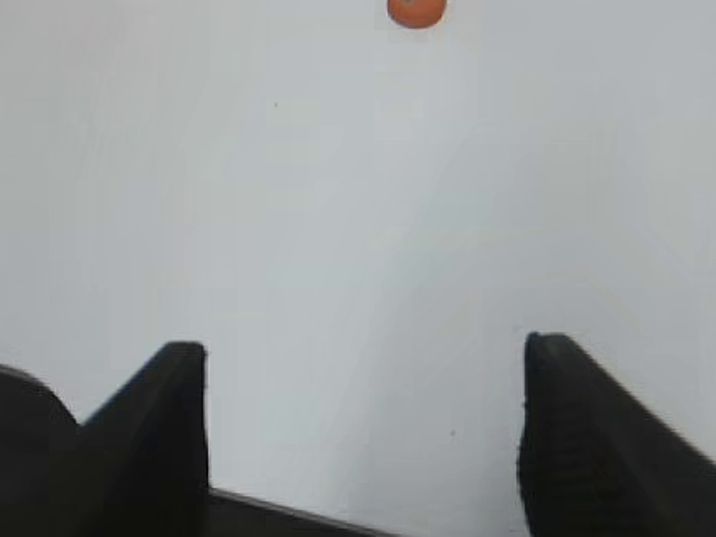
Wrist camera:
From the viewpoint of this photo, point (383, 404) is 32 centimetres away.
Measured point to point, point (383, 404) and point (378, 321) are 3 centimetres apart.
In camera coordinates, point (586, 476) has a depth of 9 centimetres.
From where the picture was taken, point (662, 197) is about 36 centimetres away.
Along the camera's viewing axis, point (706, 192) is 37 centimetres out.
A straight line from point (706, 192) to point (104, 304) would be 26 centimetres long.
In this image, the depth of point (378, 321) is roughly 34 centimetres.
